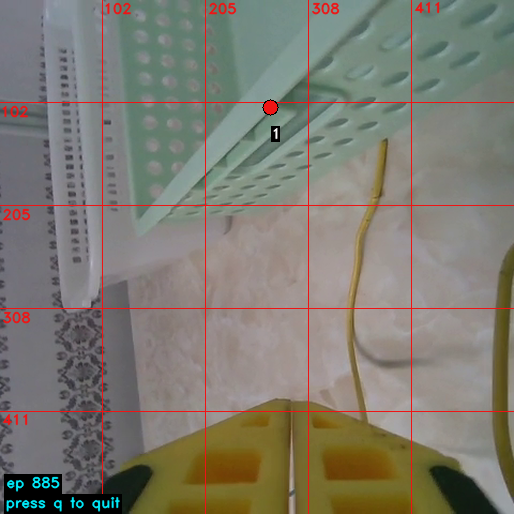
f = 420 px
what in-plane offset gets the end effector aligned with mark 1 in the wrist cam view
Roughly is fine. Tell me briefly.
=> Relative to where the gripper currently aims, mark 1 lies 0.01 m left and 0.06 m up.
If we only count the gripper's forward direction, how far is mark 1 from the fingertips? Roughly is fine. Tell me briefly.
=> The gripper's remaining advance to be level with mark 1 is 0.05 m.
